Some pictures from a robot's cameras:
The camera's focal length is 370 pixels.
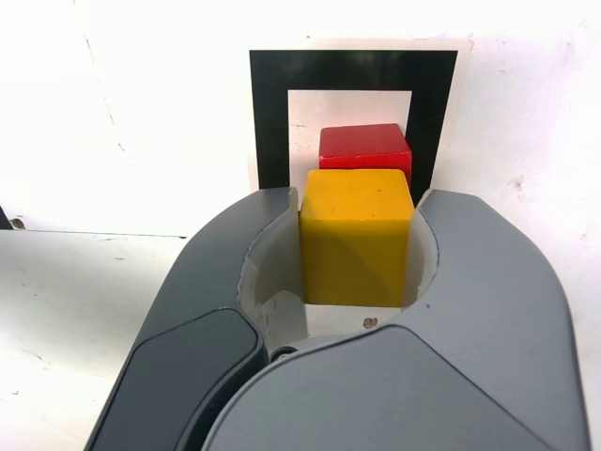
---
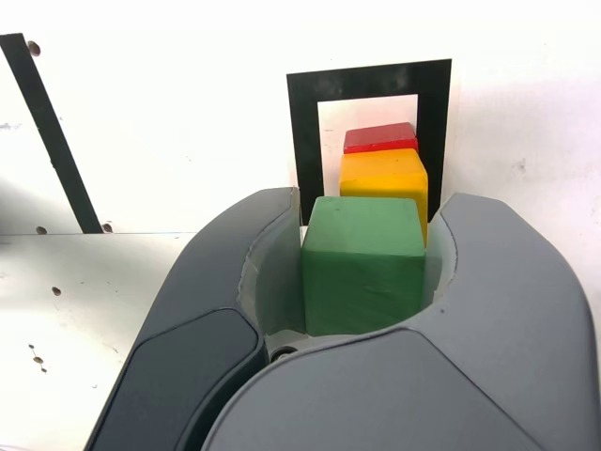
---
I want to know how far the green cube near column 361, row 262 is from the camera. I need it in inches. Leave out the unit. 4.6
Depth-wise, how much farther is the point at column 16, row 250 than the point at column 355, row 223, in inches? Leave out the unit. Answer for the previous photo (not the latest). 5.4
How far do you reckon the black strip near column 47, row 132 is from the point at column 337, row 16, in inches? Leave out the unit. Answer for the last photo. 8.8
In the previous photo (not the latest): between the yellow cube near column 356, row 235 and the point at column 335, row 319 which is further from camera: point at column 335, row 319
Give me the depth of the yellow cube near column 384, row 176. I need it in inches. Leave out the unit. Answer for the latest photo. 6.6
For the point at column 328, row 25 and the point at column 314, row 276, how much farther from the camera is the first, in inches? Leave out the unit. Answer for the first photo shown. 1.6
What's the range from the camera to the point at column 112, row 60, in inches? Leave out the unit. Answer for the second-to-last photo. 7.1
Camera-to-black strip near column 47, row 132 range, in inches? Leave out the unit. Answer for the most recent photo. 10.6
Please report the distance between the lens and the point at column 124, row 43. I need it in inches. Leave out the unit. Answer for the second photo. 9.1
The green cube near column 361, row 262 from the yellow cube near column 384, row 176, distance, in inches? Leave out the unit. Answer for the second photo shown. 2.6
